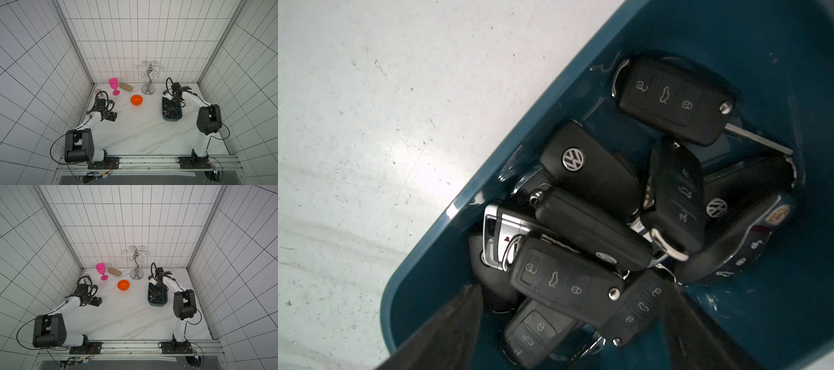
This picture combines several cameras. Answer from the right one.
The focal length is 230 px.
- Is the box at pixel <816, 72> positioned to the left or right of the gripper in this frame? Reply in plain English.
- Relative to the end effector, the box at pixel <816, 72> falls on the right.
- how far is the box at pixel <816, 72> in front of gripper along the direction its pointing
In mm, please. Reply in plain English.
- The box at pixel <816, 72> lies ahead of the gripper tips, along the gripper axis, by 38 millimeters.
- How far is the car key at pixel <566, 280> from the end effector fingertips (mm)? Reply in plain English.
- The distance separating the car key at pixel <566, 280> from the fingertips is 26 millimeters.
